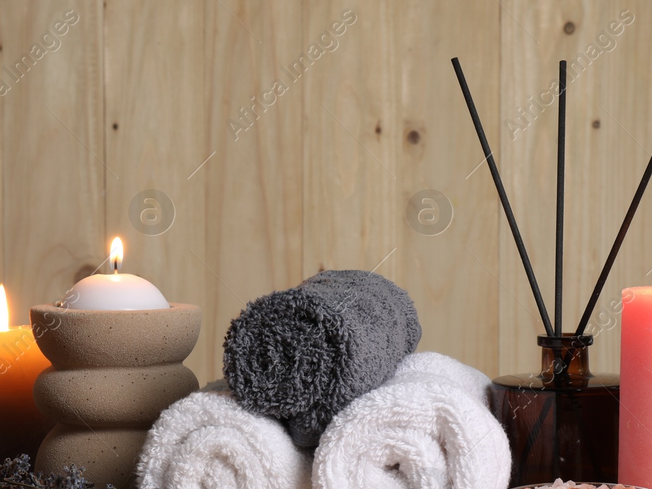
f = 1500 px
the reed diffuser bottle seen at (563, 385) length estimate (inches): 9
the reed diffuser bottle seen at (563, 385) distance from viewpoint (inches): 31
